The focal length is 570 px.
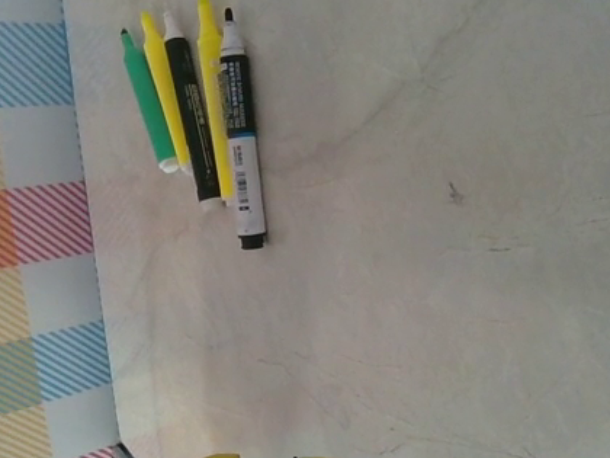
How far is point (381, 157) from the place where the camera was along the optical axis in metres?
0.25

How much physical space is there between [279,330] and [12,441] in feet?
1.60

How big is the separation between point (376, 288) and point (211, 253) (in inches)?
6.43

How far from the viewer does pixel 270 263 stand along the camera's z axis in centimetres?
33.7

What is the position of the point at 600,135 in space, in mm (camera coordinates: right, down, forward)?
(88, -28, 180)

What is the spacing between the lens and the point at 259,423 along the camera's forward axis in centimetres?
38.0

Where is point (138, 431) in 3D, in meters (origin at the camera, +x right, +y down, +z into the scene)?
(-0.184, 0.223, 0.605)

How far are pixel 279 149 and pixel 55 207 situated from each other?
0.43m

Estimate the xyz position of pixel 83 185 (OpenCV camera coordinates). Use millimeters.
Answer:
(-262, -52, 663)

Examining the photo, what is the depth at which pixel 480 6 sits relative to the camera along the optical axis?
20.6cm

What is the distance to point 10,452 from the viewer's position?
638mm

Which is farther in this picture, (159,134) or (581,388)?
(159,134)

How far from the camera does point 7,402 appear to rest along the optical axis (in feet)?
2.07

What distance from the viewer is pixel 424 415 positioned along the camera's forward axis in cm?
25.5

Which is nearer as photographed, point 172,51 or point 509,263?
point 509,263

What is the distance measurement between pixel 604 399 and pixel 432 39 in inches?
5.52

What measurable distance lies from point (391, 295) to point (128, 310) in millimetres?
378

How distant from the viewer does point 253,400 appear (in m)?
0.38

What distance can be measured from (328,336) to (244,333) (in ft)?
0.30

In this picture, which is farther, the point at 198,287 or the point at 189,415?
the point at 189,415

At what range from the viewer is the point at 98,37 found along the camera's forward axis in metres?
0.51

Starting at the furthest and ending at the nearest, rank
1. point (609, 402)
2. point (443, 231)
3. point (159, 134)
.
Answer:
point (159, 134), point (443, 231), point (609, 402)

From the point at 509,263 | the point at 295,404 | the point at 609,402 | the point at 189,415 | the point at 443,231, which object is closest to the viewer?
the point at 609,402
